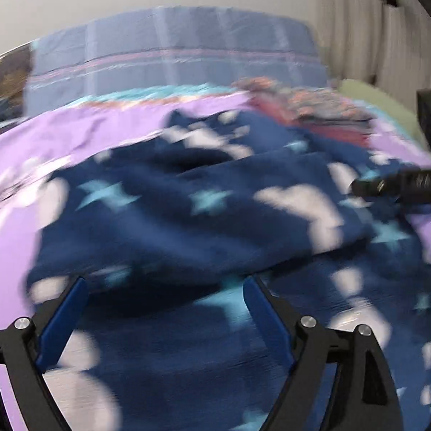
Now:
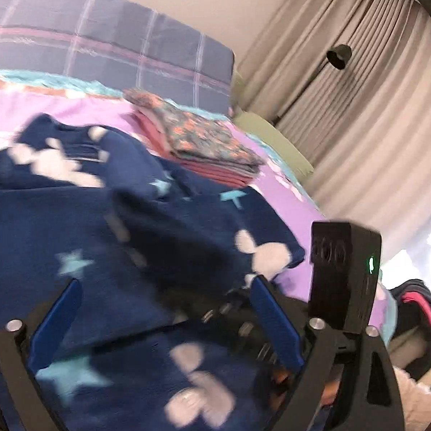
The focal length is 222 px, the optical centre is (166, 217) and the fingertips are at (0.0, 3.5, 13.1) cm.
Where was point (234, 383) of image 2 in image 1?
[390, 309]
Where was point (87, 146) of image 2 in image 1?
[224, 126]
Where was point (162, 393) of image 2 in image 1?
[326, 311]
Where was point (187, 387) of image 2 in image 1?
[348, 308]
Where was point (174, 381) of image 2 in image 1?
[336, 303]
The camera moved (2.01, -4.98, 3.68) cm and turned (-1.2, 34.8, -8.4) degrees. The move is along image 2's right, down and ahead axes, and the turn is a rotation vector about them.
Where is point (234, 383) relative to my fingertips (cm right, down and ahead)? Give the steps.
In image 1: (390, 309)
Lens distortion: too large to triangulate
Depth ≈ 15.1 cm
Right of the camera ≈ 6.1 cm
Down from the camera ≈ 14.9 cm
From the fingertips = (right, down, depth) − fingertips = (6.1, 14.9, 15.1) − (0.0, 3.5, 13.1) = (6.1, 11.4, 2.0) cm
Between the fingers? no
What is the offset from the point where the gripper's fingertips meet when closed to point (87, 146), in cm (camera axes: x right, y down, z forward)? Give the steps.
In image 1: (224, 126)
Lens distortion: noticeable, but triangulation still works here
Without the rotation = (224, 126) rotated by (1.2, -34.8, 8.4) degrees = (99, 119)
Parallax in y = 119 − 146 = -27 px
Pixels from centre = 119 − 217 = -98 px
Depth = (focal length × move down − pixels from centre × move ahead) ÷ parallax = (222 × (-4.98) − (-98) × 3.68) ÷ (-27) = (-1105.56 − (-360.64)) ÷ (-27) = -744.92 ÷ (-27) = 27.6 cm
Right of the camera ≈ -10.8 cm
Down from the camera ≈ -9.7 cm
From the fingertips = (right, down, depth) − fingertips = (-10.8, -9.7, 27.6) − (0.0, 3.5, 13.1) = (-10.8, -13.2, 14.5) cm
Between the fingers? no
